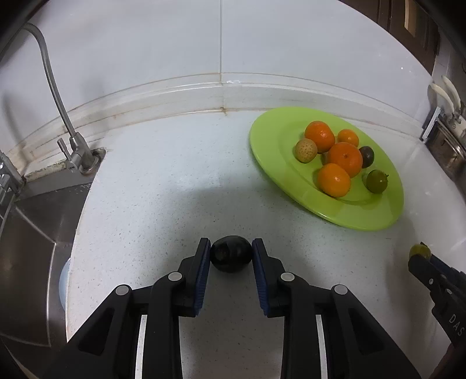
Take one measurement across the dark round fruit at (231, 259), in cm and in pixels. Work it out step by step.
Physical span ≈ 2.4 cm
Endpoints: (231, 235), (231, 273)
Span in the image = 273 - 235 = 38 px
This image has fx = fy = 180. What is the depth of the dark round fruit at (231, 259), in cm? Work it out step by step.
Distance from the camera = focal length * physical span / span in the image = 180 * 2.4 / 38 = 11.4 cm
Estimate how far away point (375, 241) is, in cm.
13.4
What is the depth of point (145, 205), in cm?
15.6
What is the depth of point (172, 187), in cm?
16.9
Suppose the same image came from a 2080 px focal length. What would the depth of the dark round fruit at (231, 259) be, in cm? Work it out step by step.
Distance from the camera = focal length * physical span / span in the image = 2080 * 2.4 / 38 = 131.4 cm
